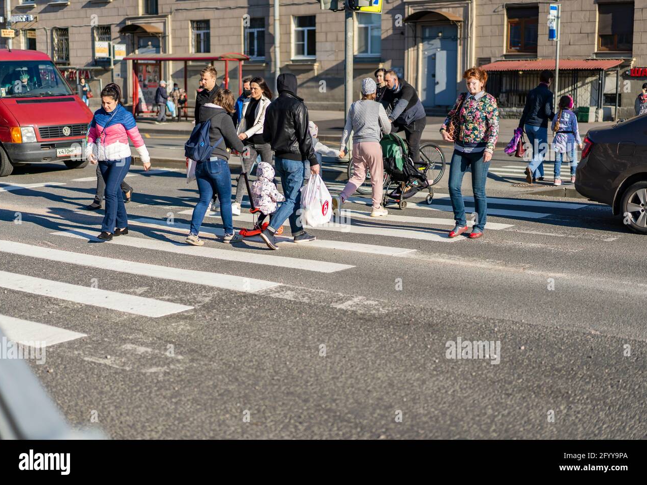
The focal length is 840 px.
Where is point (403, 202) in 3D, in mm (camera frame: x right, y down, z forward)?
(1132, -566, 11922)

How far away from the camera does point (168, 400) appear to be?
4.63 m

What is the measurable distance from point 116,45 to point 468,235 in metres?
32.1

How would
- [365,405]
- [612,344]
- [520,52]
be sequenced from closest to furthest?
[365,405]
[612,344]
[520,52]

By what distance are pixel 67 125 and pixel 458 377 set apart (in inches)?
499

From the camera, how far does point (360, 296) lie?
6.93 metres

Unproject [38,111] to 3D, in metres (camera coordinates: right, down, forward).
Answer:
(-5.38, -2.47, 15.82)

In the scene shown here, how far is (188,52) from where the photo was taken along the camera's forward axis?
41123mm

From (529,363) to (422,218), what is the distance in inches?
235

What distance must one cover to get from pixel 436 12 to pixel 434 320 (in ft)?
91.9

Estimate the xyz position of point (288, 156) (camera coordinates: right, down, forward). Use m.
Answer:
(-0.38, -0.93, 9.07)

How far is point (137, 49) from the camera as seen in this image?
1677 inches

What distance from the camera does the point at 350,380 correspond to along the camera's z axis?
4.93 metres

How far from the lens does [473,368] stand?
16.9ft

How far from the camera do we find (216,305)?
6.64 meters

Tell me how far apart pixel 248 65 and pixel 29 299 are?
32.9 metres

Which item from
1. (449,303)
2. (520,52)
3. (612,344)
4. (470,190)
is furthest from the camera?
(520,52)

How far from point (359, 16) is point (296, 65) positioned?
3.57m

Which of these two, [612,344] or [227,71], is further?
[227,71]

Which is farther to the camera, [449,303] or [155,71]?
[155,71]

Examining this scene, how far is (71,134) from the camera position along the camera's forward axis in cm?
1608

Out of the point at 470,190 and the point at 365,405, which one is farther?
the point at 470,190

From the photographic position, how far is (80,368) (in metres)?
5.18
